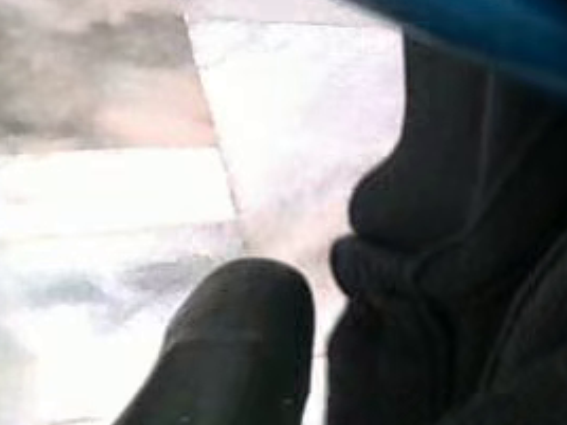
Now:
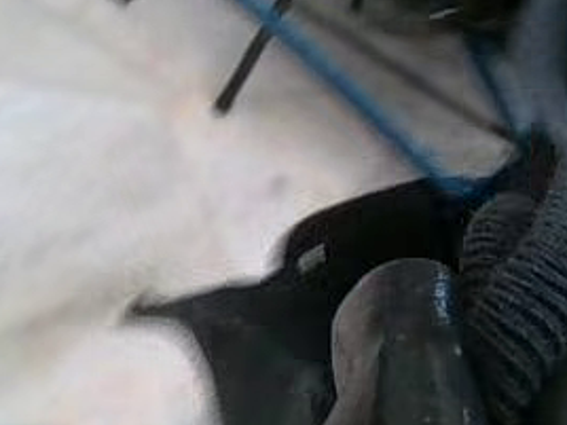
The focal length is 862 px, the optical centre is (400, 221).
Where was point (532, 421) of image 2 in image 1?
on the gripper
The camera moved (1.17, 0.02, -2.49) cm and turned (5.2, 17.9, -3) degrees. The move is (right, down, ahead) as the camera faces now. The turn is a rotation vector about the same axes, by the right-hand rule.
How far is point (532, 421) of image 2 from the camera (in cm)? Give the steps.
In image 1: it moves with the camera, so can't triangulate
Depth ~ 6.7 cm
